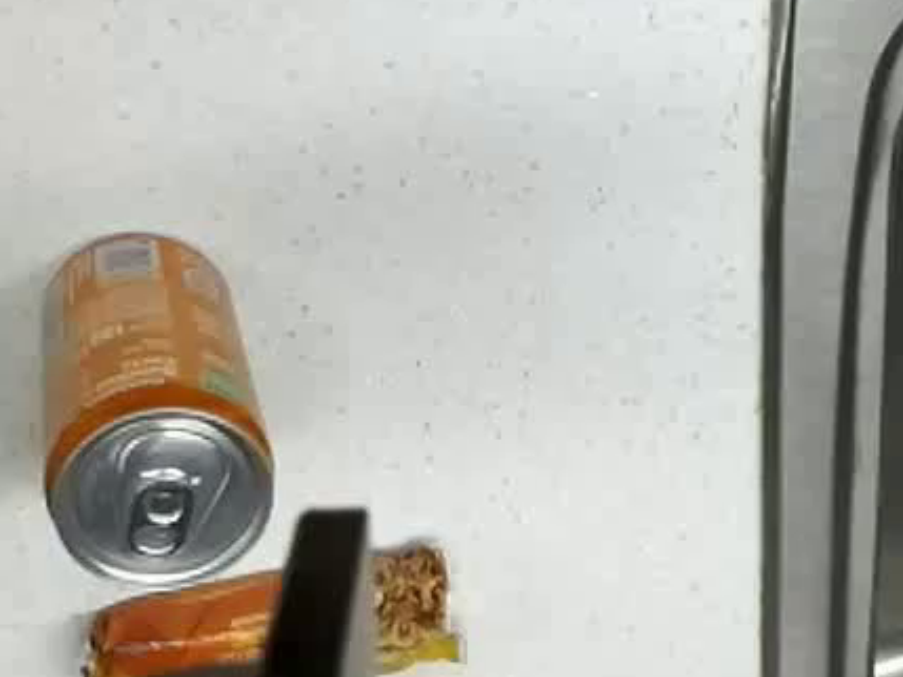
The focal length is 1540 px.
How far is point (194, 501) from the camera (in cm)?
38.4
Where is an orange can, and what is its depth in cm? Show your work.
Pixel: (156, 385)
Opposite edges: (45, 408), (259, 408)
Size in the image = 259 - 45 = 214 px
Physical size ≈ 5.3 cm
Depth = focal length * physical size / size in the image = 1540 * 5.3 / 214 = 38.1 cm
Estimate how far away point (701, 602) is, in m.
0.588
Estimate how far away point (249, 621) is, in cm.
50.8
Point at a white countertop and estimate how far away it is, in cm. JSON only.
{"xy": [508, 177], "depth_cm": 47.7}
